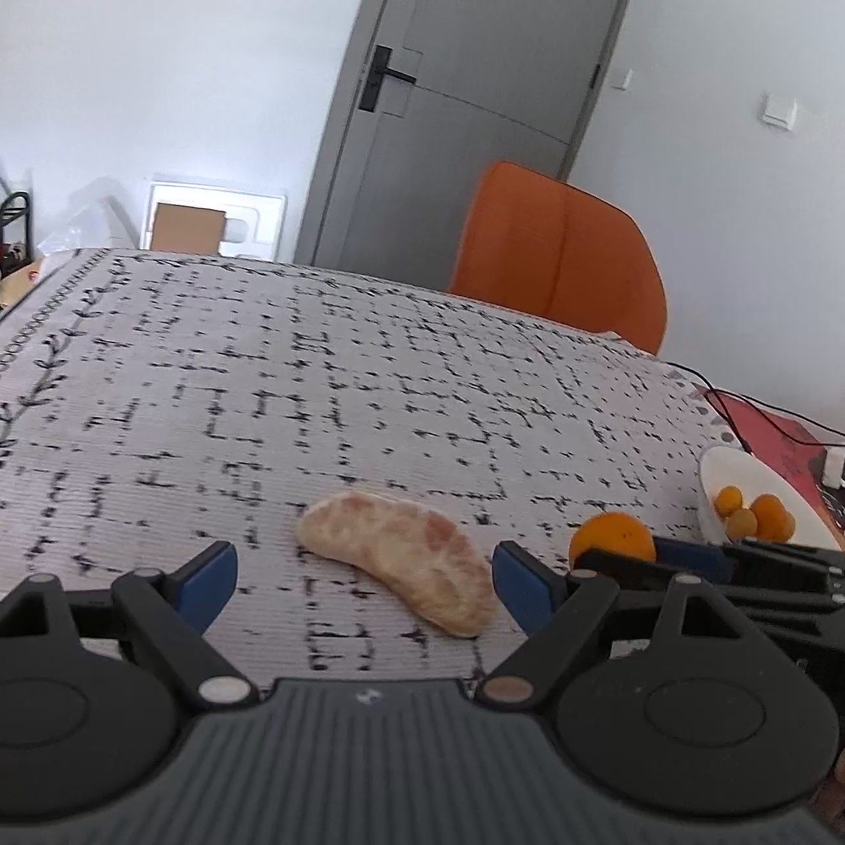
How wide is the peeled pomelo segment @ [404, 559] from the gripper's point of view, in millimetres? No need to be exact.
39 millimetres.
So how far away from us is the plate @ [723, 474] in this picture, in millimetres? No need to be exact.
297 millimetres.
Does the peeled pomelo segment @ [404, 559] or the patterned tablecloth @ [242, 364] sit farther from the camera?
The patterned tablecloth.
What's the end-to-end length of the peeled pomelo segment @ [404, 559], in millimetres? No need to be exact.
84 millimetres.
